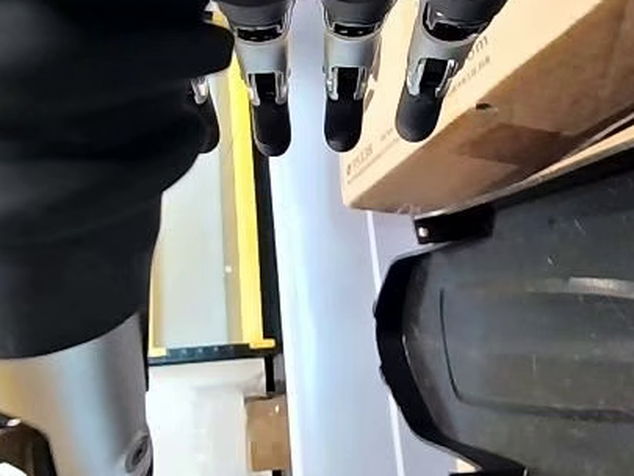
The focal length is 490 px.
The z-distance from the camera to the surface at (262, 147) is 17.4cm.
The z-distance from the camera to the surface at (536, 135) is 28.4cm.
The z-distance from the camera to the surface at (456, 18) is 10.8cm.
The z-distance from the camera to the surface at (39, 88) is 4.9cm.
